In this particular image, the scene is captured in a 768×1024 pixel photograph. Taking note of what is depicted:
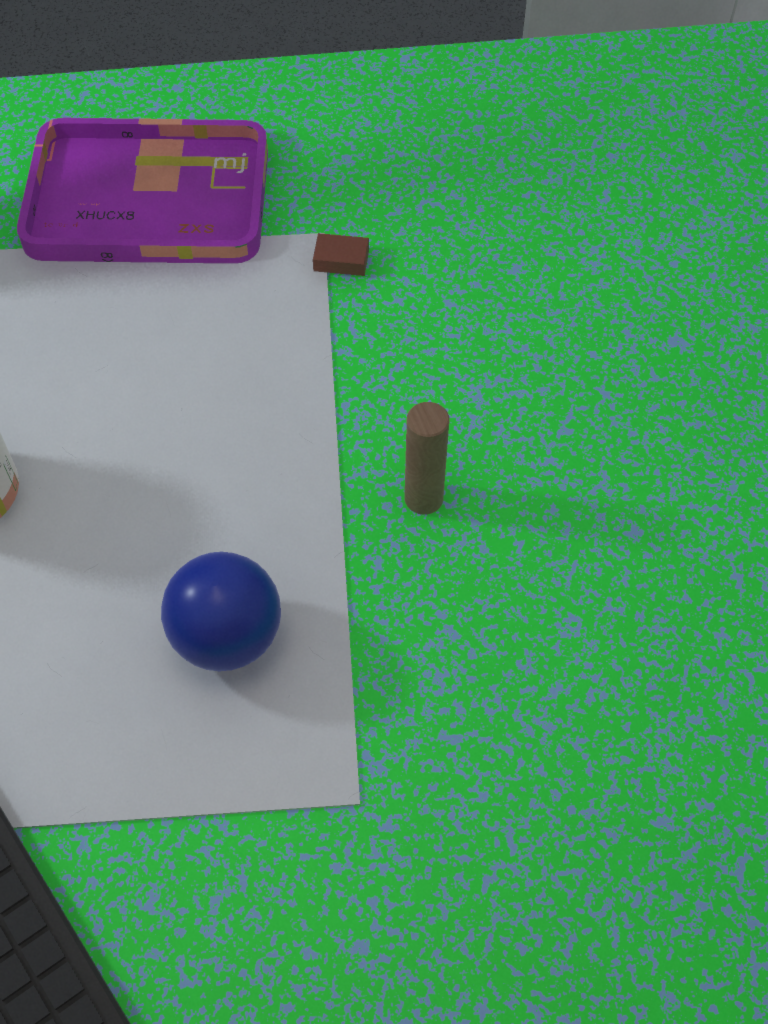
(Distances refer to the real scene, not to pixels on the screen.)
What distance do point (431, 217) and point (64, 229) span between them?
0.855 ft

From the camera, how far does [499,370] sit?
33.51 inches

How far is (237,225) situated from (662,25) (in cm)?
125.9

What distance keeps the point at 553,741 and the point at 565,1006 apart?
14.0 cm

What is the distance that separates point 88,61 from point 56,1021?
69.07 inches

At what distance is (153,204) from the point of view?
921 millimetres

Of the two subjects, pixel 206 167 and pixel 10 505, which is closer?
pixel 10 505

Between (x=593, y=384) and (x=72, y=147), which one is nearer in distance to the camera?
(x=593, y=384)

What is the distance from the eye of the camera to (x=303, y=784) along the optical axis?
70.2cm

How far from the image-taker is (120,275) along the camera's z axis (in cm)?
89.1

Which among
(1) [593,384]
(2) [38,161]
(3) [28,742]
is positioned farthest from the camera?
(2) [38,161]

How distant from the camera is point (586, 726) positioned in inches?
28.42

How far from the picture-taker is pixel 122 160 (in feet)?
3.097

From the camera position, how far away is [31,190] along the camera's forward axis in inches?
35.78

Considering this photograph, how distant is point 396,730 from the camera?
2.364ft

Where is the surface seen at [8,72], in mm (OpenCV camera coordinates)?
(-596, -698, 2041)

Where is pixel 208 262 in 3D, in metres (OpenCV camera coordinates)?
(-0.122, -0.174, 0.896)
